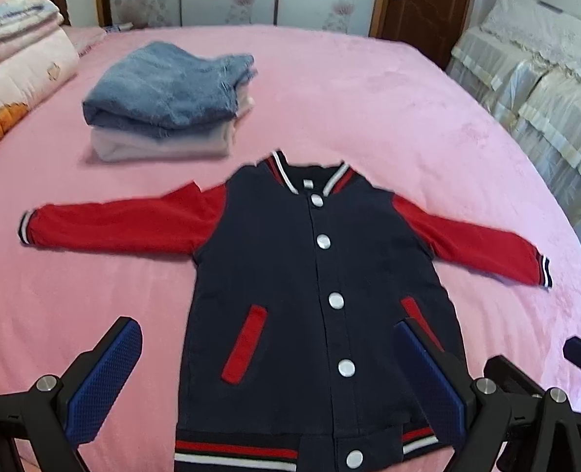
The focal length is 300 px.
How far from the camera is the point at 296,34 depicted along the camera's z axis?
1181mm

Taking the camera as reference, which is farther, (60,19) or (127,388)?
(60,19)

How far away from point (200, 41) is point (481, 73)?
156.1 cm

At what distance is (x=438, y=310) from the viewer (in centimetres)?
32.1

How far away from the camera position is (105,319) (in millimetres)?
275

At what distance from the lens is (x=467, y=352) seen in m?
0.297

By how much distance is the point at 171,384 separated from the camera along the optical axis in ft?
0.809

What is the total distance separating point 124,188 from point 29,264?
0.628ft

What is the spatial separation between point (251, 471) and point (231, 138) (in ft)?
1.577

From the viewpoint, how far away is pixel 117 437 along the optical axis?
0.200 metres

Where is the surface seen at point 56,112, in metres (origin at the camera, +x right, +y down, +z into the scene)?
(-0.612, -0.333, 0.572)

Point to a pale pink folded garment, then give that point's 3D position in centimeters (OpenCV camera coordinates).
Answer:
[163,146], at (-20.9, -15.0, 45.4)

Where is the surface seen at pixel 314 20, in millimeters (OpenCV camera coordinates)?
(209, -1532, 1757)

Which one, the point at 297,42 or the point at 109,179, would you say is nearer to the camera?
the point at 109,179

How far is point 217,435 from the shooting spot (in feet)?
0.711

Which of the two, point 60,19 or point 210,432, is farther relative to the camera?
point 60,19

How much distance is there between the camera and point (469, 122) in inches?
28.19

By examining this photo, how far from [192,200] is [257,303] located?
0.173m
